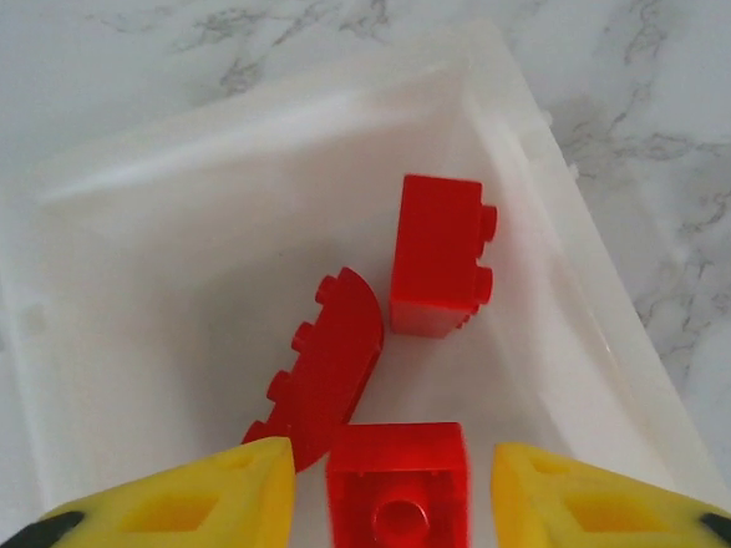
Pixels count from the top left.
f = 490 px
Input: Along the gripper's axis, how far is the white bin at pixel (541,260) ahead of the jaws? [cm] No need to be exact.
Output: around 3cm
Input: The gripper should point straight at the white bin at pixel (541,260). How far must it move in each in-plane direction? [cm] No need to be exact.
Output: right 3cm / up 3cm
